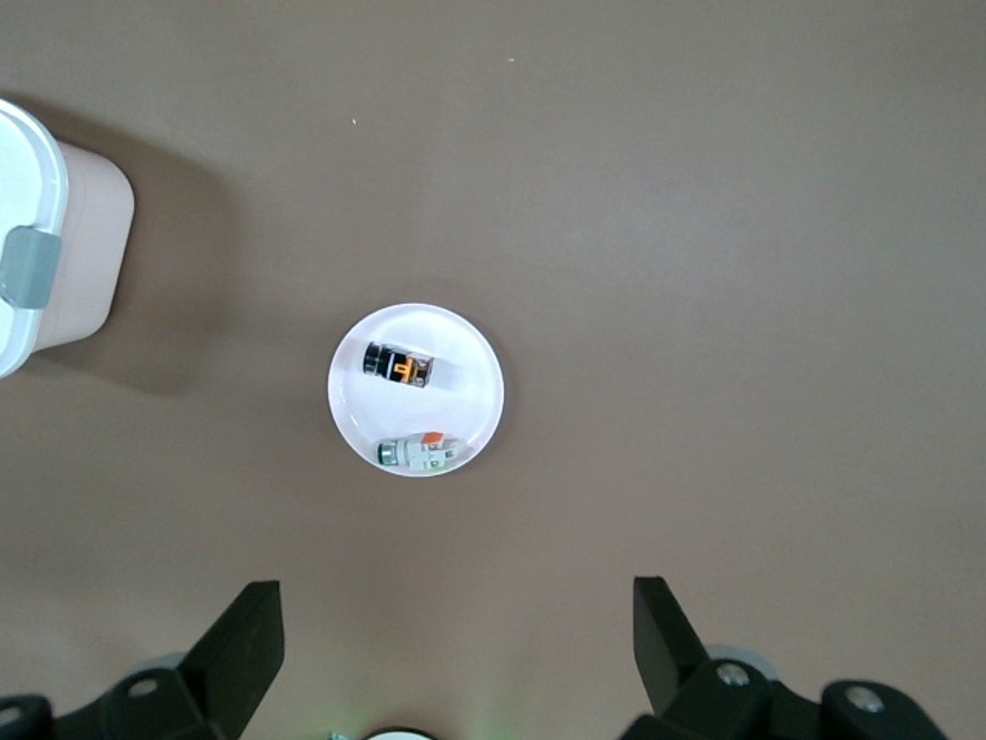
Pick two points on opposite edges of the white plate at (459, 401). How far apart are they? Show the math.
True span: about 18.4 cm
Edge pixels: (328, 390), (503, 390)
Span in pixels = 503 - 328 = 175 px
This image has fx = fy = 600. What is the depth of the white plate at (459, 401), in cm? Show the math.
Depth = focal length * true span / span in pixels = 600 * 18.4 / 175 = 63.1 cm
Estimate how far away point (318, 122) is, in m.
0.602
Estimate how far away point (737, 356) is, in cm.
61.8
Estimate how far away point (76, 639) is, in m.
0.713
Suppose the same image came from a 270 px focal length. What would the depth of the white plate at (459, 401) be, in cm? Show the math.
Depth = focal length * true span / span in pixels = 270 * 18.4 / 175 = 28.4 cm
